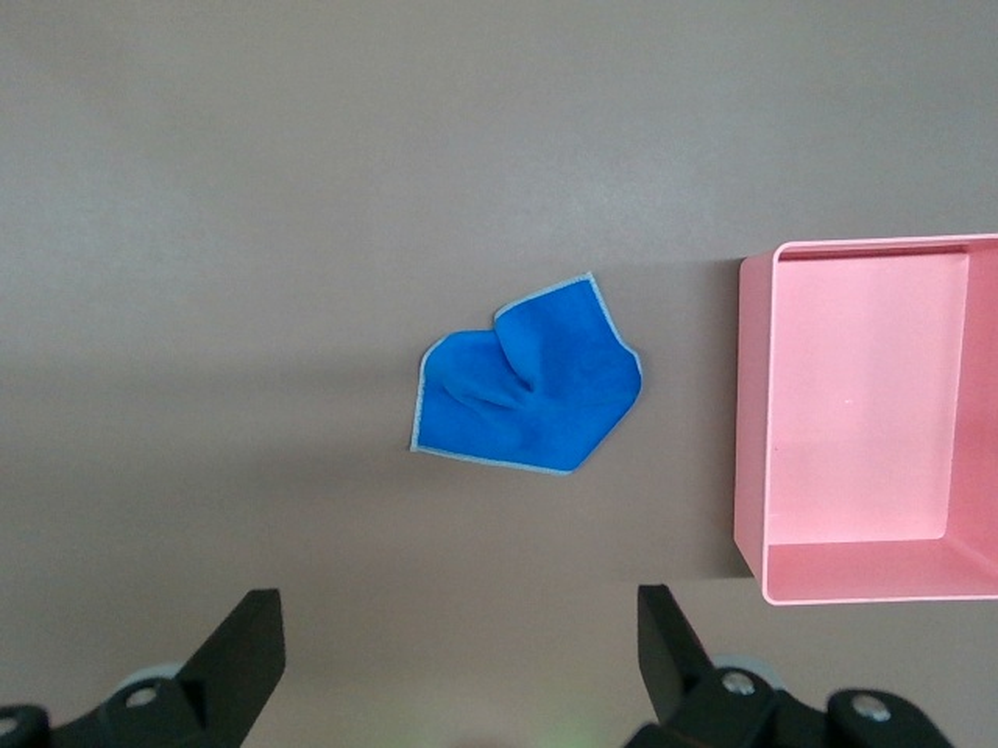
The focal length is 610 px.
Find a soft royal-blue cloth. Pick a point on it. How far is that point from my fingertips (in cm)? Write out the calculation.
Where the fingertips would meet: at (462, 596), depth ≈ 16.4 cm
Soft royal-blue cloth: at (524, 393), depth ≈ 57.8 cm
Forward = object depth - fingertip depth = 57.8 - 16.4 = 41.4 cm
Right of the fingertips ≈ 3.2 cm
Down from the fingertips ≈ -4.3 cm
Straight-line distance = sqrt(forward^2 + right^2 + down^2) = sqrt(41.4^2 + 3.2^2 + (-4.3)^2) = 41.7 cm
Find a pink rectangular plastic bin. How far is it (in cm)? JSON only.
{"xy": [867, 482], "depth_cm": 62.2}
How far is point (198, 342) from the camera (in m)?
0.618
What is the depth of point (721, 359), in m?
0.606
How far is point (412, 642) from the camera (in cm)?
66.9
